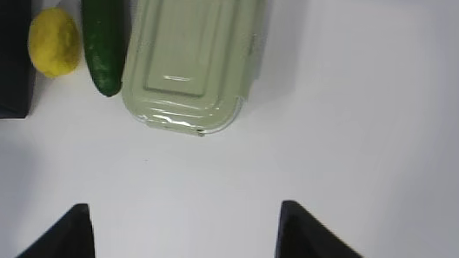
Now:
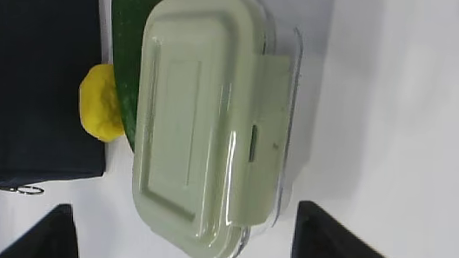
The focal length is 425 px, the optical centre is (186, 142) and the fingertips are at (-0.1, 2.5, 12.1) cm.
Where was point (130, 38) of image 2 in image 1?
out of view
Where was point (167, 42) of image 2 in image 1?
out of view
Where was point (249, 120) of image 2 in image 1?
[251, 30]
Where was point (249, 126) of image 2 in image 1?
[250, 34]
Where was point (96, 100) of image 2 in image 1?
[53, 34]
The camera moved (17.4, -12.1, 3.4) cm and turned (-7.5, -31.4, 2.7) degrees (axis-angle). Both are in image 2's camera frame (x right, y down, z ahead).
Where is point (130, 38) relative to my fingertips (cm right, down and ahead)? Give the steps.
Match in image 1: out of view, so can't triangulate
Estimated depth ≈ 32.7 cm
Right of the camera = (x − centre x) × depth ÷ focal length = (130 − 186) × 32.7 ÷ 425 = -4.3 cm
Down from the camera = (y − centre y) × depth ÷ focal length = (38 − 142) × 32.7 ÷ 425 = -8.0 cm
Offset = (right, down, depth) − fingertips = (-4.3, -8.0, 32.7) − (-0.1, 2.5, 12.1) = (-4.2, -10.5, 20.6) cm
Would the fingertips close on that exact spot? no
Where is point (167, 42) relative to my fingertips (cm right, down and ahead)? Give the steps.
Match in image 1: out of view, so can't triangulate
Estimated depth ≈ 24.7 cm
Right of the camera = (x − centre x) × depth ÷ focal length = (167 − 186) × 24.7 ÷ 425 = -1.1 cm
Down from the camera = (y − centre y) × depth ÷ focal length = (42 − 142) × 24.7 ÷ 425 = -5.8 cm
Offset = (right, down, depth) − fingertips = (-1.1, -5.8, 24.7) − (-0.1, 2.5, 12.1) = (-1.0, -8.3, 12.6) cm
Would the fingertips close on that exact spot? no
